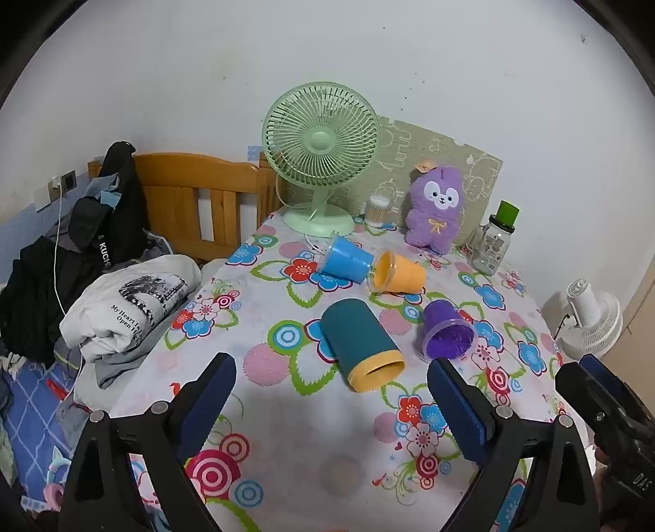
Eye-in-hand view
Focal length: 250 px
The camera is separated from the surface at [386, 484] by 18.6 cm.
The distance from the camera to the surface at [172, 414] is 6.4 cm.
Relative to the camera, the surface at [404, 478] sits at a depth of 19.1 cm.
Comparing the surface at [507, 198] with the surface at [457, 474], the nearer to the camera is the surface at [457, 474].
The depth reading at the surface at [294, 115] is 36.7 cm.
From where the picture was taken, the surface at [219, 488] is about 15.8 cm away.
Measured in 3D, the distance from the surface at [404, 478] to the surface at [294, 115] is 54.3 cm.
